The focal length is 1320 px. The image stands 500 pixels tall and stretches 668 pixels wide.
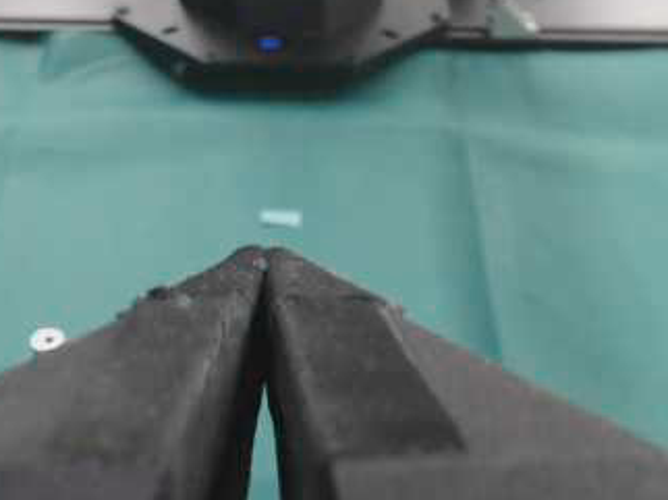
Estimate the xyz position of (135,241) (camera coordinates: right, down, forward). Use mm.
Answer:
(-90, -4, 599)

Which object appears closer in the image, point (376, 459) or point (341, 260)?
point (376, 459)

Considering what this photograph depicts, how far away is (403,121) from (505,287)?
0.460 feet

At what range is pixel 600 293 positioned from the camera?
1.944 ft

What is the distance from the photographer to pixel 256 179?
25.38 inches

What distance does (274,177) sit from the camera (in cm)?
64.7

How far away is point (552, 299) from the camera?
1.917 ft

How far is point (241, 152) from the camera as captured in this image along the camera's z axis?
664 millimetres

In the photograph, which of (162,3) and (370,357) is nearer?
(370,357)

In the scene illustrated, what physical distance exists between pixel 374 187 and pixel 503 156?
73 mm

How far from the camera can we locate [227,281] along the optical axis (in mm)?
110

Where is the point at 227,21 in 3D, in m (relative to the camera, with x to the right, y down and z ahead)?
(-0.059, -0.127, 0.729)

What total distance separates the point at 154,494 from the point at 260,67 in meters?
0.654

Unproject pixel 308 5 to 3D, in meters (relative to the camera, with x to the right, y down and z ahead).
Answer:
(-0.014, -0.134, 0.719)

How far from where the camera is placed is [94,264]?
58.2cm

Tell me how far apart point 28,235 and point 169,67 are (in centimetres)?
15.8

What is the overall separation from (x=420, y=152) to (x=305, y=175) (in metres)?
0.062

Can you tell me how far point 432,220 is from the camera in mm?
624

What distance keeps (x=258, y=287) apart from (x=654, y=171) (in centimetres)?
58.5

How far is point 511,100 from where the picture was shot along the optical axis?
2.352 feet
